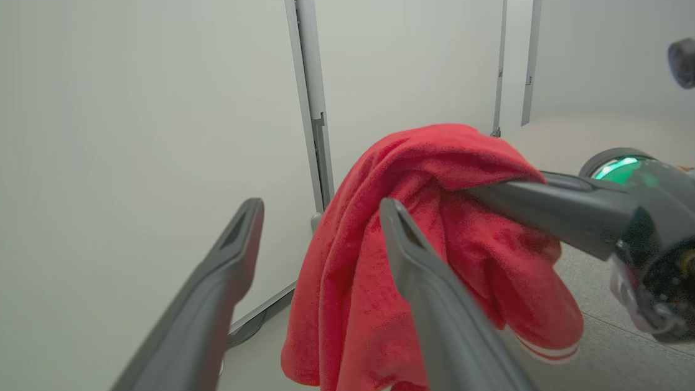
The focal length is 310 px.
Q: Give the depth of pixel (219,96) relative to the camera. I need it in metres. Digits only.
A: 0.569
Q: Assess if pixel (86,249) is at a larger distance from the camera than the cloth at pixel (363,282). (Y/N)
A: Y
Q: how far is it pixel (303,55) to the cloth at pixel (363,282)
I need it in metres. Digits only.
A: 0.684
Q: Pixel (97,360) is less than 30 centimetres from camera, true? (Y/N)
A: N
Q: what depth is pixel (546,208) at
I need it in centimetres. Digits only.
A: 12.3
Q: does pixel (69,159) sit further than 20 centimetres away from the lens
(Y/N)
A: Y
